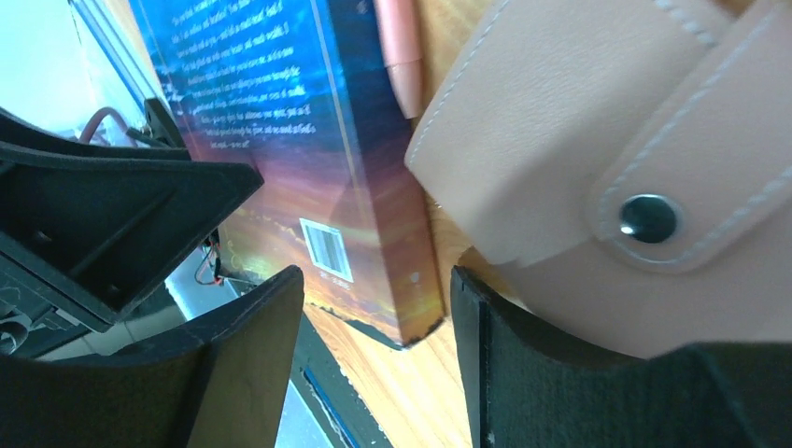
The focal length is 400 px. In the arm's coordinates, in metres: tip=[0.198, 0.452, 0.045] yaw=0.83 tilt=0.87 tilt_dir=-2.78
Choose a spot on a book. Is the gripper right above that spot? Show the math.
Book: pixel (271, 65)
Spot straight below the gripper: (376, 274)
Error right in the picture ≈ -0.045 m
Error up in the picture ≈ 0.069 m
Picture right, in the arm's axes = (cos(yaw), sin(yaw)) = (cos(0.83), sin(0.83)) = (0.675, 0.738)
Picture up, in the arm's axes = (-sin(yaw), cos(yaw)) = (-0.738, 0.675)
Move = error right × picture right + error up × picture up = -0.045 × (0.675, 0.738) + 0.069 × (-0.738, 0.675) = (-0.081, 0.013) m
Target = tip + move = (0.198, 0.452) + (-0.081, 0.013) = (0.117, 0.465) m
Distance to move = √((-0.081)² + 0.013²) = 0.082 m
Lined up (within 0.02 m)? 0.082 ≥ 0.02, so no
